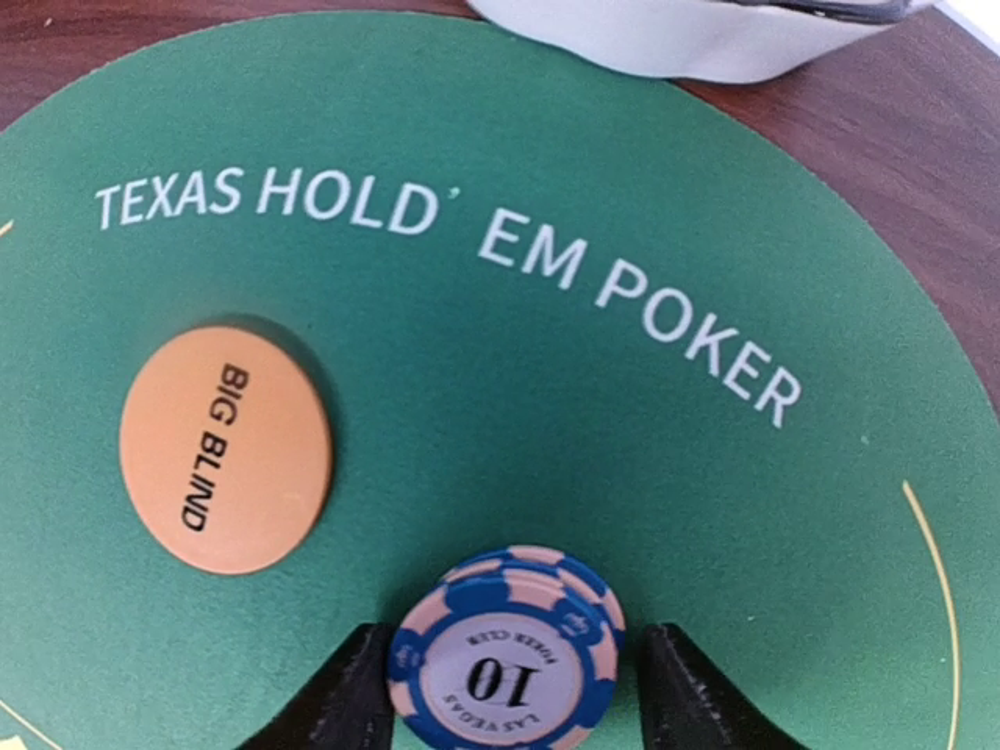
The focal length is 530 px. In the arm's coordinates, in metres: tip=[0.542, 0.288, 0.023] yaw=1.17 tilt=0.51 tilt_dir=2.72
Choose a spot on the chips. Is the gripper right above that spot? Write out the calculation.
Chips: at (508, 658)
Going straight down, the gripper lands at: (516, 655)
Gap right in the image ≈ -0.001 m
Gap up in the image ≈ 0.005 m
Image right, in the arm's axes = (cos(yaw), sin(yaw)) = (cos(1.17), sin(1.17)) = (0.390, 0.921)
Image up, in the arm's axes = (-sin(yaw), cos(yaw)) = (-0.921, 0.390)
Move = gap right × image right + gap up × image up = -0.001 × (0.390, 0.921) + 0.005 × (-0.921, 0.390) = (-0.005, 0.001) m
New position = tip + move = (0.542, 0.288) + (-0.005, 0.001) = (0.537, 0.289) m
Length of the move = √((-0.005)² + 0.001²) = 0.005 m
Lined up (within 0.02 m)? 0.005 < 0.02, so yes
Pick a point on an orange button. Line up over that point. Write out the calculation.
Orange button: at (227, 447)
Going straight down, the gripper lands at: (516, 655)
Gap right in the image ≈ -0.055 m
Gap up in the image ≈ 0.040 m
Image right, in the arm's axes = (cos(yaw), sin(yaw)) = (cos(1.17), sin(1.17)) = (0.390, 0.921)
Image up, in the arm's axes = (-sin(yaw), cos(yaw)) = (-0.921, 0.390)
Move = gap right × image right + gap up × image up = -0.055 × (0.390, 0.921) + 0.040 × (-0.921, 0.390) = (-0.058, -0.035) m
New position = tip + move = (0.542, 0.288) + (-0.058, -0.035) = (0.484, 0.253) m
Length of the move = √((-0.058)² + (-0.035)²) = 0.068 m
Lined up to begin with (within 0.02 m)? 0.068 ≥ 0.02, so no
